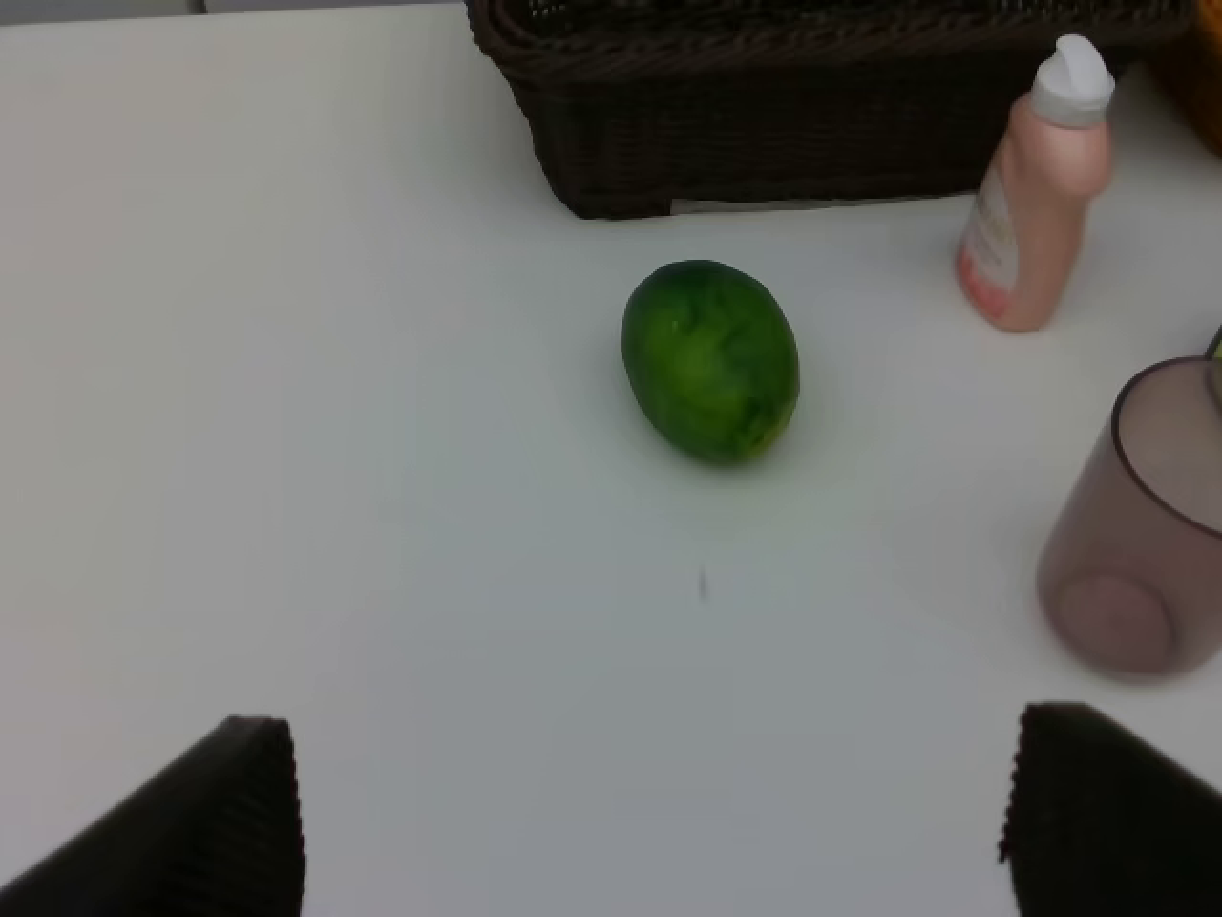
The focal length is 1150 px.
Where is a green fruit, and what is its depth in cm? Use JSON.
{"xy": [713, 360], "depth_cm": 42.0}
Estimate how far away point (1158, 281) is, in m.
0.512
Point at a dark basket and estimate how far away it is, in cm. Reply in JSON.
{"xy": [802, 115], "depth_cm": 48.6}
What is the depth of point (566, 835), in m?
0.366
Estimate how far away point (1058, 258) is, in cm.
46.0
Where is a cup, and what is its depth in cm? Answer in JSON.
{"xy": [1142, 524], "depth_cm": 33.5}
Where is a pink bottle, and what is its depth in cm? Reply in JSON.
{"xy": [1032, 201], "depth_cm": 44.2}
